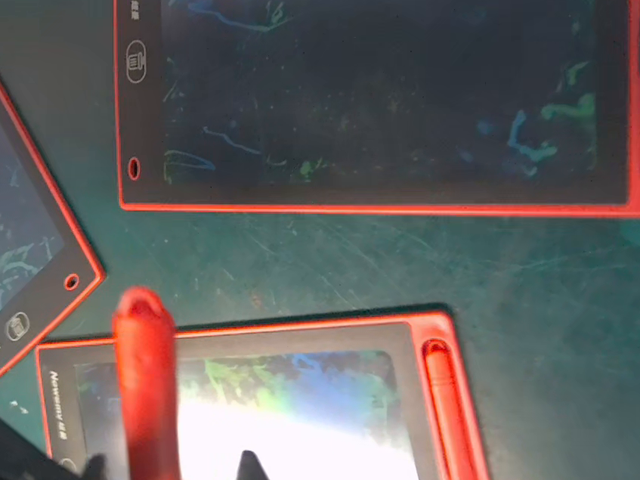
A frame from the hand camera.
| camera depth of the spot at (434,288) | 229 mm |
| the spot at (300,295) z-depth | 241 mm |
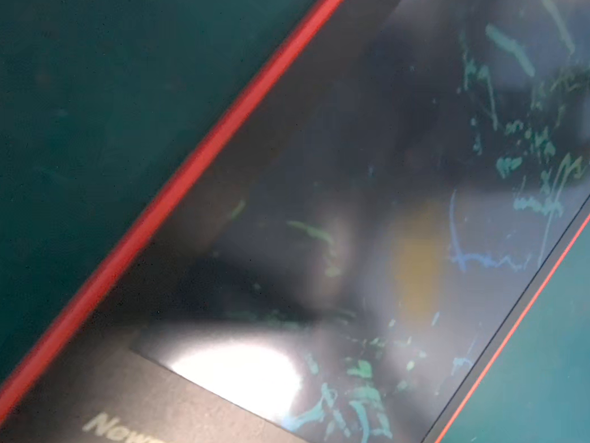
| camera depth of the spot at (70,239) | 72 mm |
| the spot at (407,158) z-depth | 105 mm |
